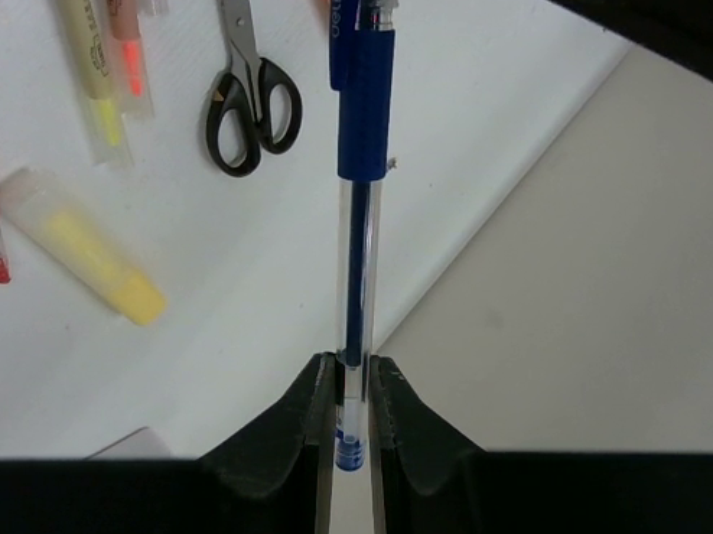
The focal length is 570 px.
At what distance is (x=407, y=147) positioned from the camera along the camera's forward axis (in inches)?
18.69

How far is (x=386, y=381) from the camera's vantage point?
0.388 feet

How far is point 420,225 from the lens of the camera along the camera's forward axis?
1.890ft

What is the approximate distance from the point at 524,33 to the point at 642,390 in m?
0.375

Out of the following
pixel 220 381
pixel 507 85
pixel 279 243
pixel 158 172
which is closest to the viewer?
pixel 158 172

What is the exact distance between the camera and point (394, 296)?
2.068 ft

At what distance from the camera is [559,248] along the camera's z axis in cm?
66.9

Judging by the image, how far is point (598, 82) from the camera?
0.726 meters

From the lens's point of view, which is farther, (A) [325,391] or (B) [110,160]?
(B) [110,160]

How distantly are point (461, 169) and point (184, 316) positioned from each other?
319 mm

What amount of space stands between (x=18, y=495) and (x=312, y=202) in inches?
15.31

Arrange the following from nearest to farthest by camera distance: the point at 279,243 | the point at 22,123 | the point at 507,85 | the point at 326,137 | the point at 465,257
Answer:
1. the point at 22,123
2. the point at 326,137
3. the point at 279,243
4. the point at 507,85
5. the point at 465,257

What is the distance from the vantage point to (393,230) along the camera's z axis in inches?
21.18

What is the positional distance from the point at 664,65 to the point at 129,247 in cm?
69.5

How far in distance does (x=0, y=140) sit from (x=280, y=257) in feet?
0.717

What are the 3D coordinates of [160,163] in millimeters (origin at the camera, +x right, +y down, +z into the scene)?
(-102, -54, 297)

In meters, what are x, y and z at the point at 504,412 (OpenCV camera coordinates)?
(0.162, 0.159, 0.619)

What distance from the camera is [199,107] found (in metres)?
0.296

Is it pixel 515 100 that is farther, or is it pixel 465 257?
pixel 465 257

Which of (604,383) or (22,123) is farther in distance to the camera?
(604,383)

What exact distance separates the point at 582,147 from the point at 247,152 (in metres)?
0.515

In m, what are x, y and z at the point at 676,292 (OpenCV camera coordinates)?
(0.346, 0.027, 0.614)

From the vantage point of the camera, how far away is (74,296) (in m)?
0.302
